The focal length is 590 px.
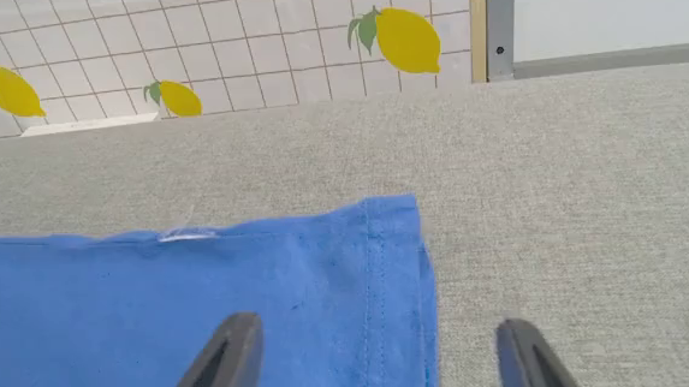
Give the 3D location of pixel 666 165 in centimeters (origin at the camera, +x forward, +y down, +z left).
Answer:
(23.9, -1.1, -13.0)

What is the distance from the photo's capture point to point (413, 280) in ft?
0.638

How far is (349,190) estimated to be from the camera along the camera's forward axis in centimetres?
25.5

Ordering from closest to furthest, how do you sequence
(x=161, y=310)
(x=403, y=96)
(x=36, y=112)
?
(x=161, y=310), (x=403, y=96), (x=36, y=112)

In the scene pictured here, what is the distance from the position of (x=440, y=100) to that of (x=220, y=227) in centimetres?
15.4

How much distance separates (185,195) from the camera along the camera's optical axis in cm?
27.2

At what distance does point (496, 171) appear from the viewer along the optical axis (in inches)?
9.99

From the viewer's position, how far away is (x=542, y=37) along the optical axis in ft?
3.297

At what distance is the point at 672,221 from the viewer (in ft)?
0.683

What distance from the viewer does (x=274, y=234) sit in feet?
0.752

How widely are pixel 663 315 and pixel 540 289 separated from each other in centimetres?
3.6

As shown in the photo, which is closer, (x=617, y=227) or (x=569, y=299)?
(x=569, y=299)

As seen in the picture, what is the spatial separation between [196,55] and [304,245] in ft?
2.308

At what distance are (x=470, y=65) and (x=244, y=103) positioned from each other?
1.072 feet

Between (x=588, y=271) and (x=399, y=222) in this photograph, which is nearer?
(x=588, y=271)

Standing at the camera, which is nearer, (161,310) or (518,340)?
(518,340)

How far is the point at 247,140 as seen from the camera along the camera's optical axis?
319 millimetres

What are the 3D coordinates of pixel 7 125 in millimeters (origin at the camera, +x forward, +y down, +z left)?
(963, -105, 528)

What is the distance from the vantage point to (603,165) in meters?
0.245

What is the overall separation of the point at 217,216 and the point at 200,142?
0.086 meters

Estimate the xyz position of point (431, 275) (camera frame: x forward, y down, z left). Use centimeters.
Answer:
(19.7, 2.8, -2.9)

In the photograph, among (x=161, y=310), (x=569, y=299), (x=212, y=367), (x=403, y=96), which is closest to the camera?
(x=212, y=367)

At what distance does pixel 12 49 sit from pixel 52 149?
25.11 inches
